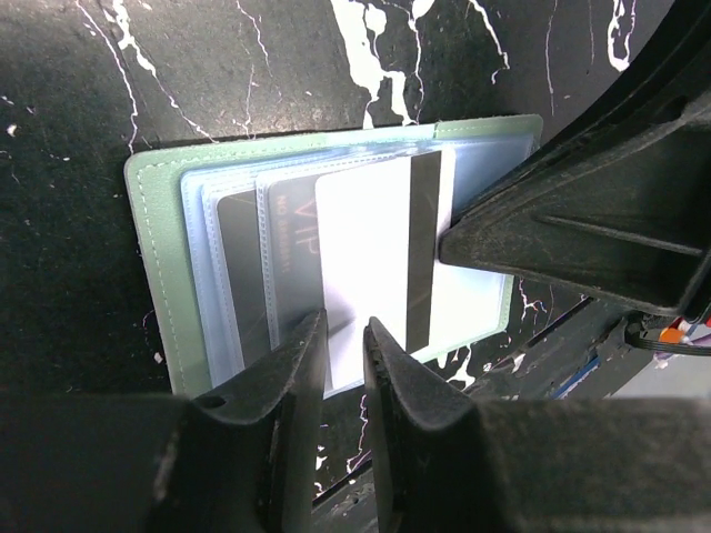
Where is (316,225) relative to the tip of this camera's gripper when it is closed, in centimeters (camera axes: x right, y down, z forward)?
(-0.8, -3.2, -1.4)

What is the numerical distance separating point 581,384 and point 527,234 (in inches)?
9.07

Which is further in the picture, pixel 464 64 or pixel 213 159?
pixel 464 64

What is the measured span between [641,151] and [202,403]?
0.136 meters

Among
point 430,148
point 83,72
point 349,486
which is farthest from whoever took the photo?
point 349,486

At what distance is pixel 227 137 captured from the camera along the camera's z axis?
0.398 ft

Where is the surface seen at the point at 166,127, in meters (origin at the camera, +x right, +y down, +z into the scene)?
(-0.047, -0.037, 0.112)

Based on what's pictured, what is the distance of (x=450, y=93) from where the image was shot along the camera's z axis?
0.513 ft

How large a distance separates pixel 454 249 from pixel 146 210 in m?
0.102

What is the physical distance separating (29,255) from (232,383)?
65mm

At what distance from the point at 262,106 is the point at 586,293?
0.124 metres

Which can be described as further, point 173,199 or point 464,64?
point 464,64

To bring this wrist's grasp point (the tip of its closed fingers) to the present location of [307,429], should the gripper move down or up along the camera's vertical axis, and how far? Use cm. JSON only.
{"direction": "down", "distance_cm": 1.8}

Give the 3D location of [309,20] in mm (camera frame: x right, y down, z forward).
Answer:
(-11, -70, 121)

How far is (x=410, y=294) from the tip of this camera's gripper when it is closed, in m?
0.034

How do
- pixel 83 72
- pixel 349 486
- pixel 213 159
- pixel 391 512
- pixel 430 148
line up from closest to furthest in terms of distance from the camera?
pixel 391 512 → pixel 83 72 → pixel 213 159 → pixel 430 148 → pixel 349 486

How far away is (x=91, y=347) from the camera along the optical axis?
0.404 feet

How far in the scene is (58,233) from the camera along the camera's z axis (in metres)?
0.108

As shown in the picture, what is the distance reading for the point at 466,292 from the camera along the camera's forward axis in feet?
0.621

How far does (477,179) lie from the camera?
0.169 metres

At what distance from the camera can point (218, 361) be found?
0.139 metres

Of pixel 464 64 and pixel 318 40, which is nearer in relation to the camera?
pixel 318 40

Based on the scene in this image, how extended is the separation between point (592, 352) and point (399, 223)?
0.802 feet

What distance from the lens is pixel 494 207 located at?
0.147m

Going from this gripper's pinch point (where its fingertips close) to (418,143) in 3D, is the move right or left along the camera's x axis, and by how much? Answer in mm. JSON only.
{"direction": "right", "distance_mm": 26}

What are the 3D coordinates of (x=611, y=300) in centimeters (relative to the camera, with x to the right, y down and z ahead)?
(9.0, 1.1, 14.8)

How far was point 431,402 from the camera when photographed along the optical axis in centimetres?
7.5
